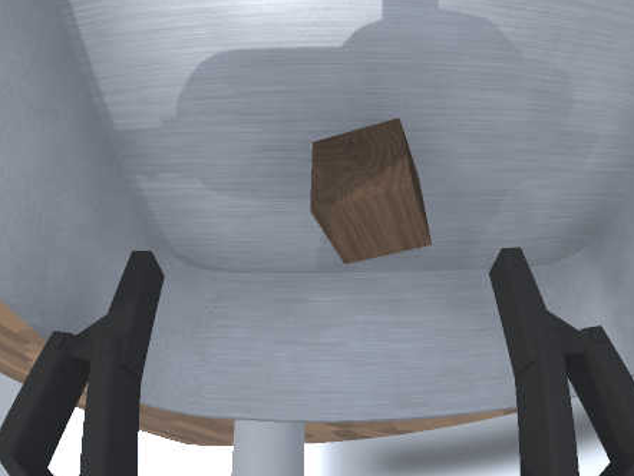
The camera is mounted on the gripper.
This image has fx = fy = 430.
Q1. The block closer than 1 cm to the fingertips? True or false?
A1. False

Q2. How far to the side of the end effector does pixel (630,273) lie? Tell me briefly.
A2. From here, 13.4 cm to the right.

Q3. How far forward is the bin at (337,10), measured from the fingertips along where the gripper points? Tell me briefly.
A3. Approximately 3.9 cm.

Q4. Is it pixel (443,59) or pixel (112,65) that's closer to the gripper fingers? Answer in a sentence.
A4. That's pixel (443,59).

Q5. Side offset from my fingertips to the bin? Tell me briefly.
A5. Around 0.4 cm to the right.

